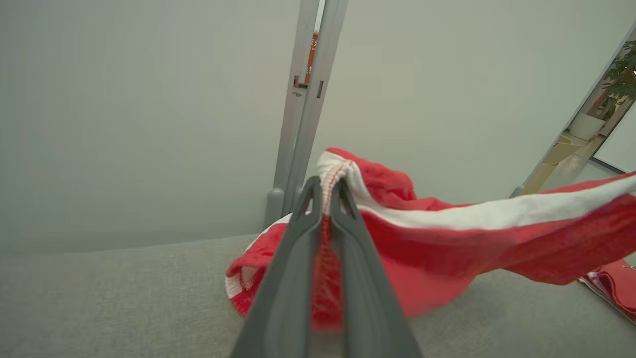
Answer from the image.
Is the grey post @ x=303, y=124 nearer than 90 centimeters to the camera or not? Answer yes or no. yes
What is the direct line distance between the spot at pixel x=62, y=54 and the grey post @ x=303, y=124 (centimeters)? around 39.3 centimeters
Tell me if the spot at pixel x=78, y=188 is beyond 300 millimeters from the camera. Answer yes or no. yes
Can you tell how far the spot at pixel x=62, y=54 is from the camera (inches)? around 12.8 inches
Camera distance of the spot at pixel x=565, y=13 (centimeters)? around 57.2 centimeters
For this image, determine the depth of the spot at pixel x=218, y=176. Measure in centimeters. around 51.2 centimeters
